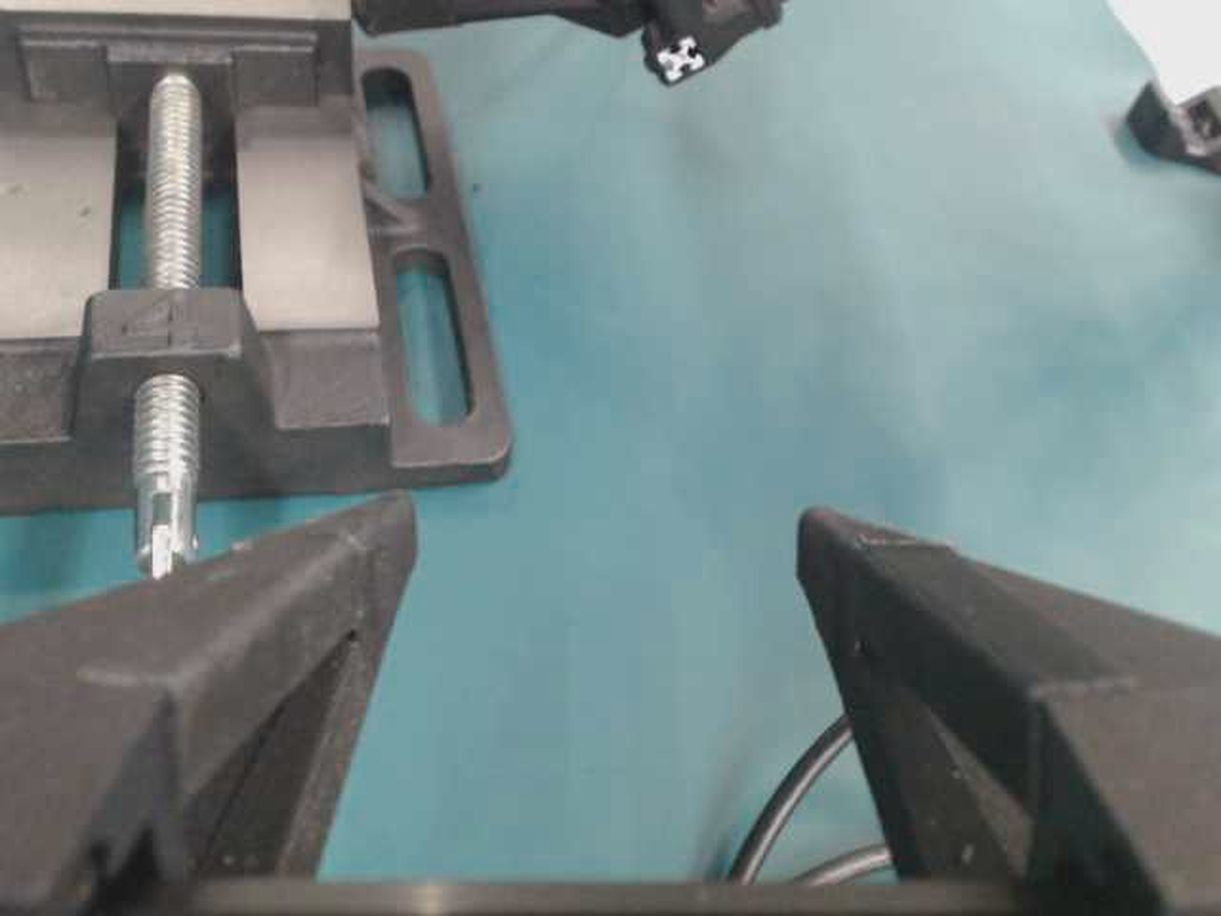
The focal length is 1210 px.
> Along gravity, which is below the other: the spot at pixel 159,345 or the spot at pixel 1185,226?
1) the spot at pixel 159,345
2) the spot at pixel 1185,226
2) the spot at pixel 1185,226
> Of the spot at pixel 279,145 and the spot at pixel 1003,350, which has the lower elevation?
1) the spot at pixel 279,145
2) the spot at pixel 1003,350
2) the spot at pixel 1003,350
